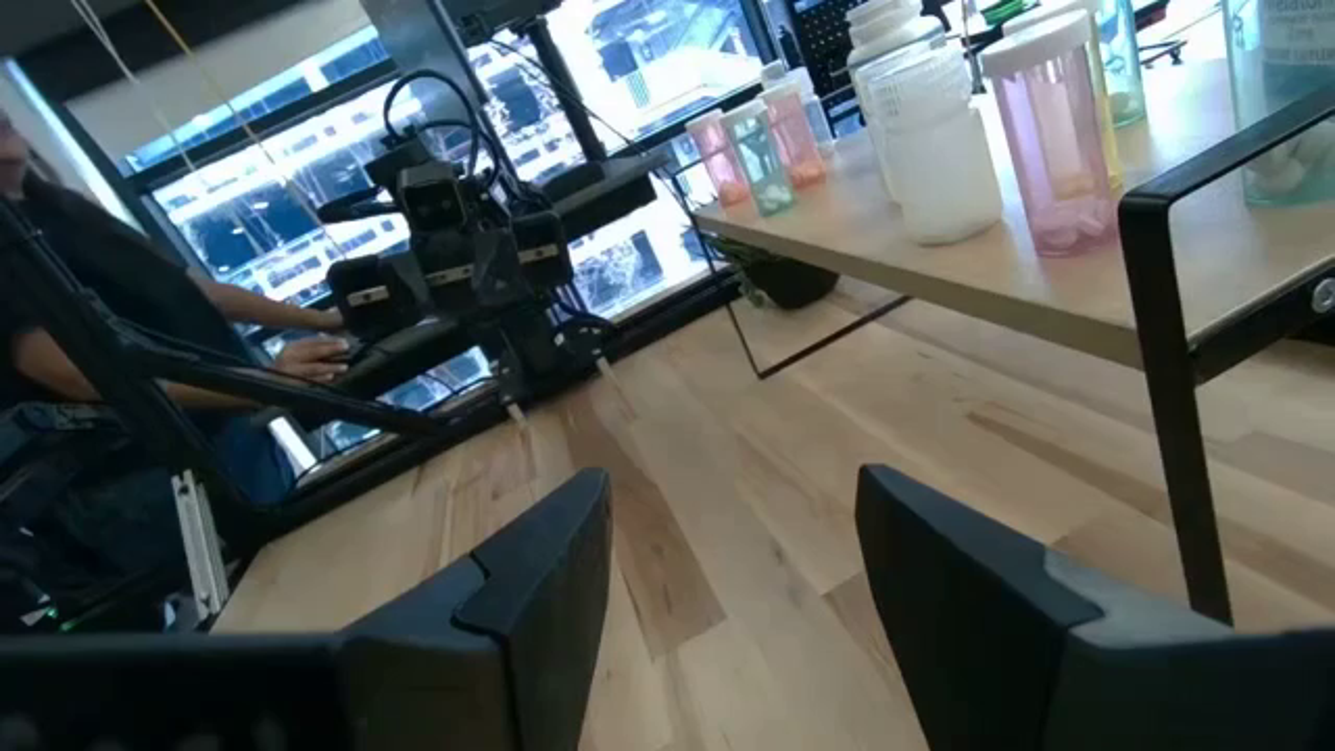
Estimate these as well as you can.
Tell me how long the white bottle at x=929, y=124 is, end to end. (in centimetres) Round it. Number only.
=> 6
